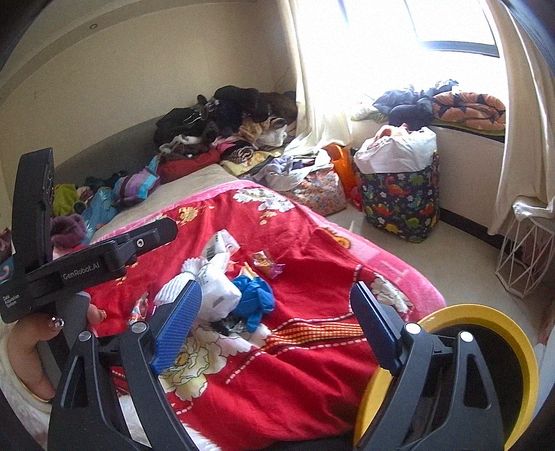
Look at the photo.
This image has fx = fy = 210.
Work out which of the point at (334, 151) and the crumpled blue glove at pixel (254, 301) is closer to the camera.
The crumpled blue glove at pixel (254, 301)
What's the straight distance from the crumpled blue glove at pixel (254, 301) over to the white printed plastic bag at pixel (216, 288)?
5.8 cm
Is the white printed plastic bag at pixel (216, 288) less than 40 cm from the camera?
Yes
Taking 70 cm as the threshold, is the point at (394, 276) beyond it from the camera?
No
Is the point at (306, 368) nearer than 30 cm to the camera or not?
Yes
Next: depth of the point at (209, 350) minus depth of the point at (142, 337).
17.6 cm
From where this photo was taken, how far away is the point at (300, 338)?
24.5 cm
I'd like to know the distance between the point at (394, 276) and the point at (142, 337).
35.2 cm
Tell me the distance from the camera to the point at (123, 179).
113.6 cm
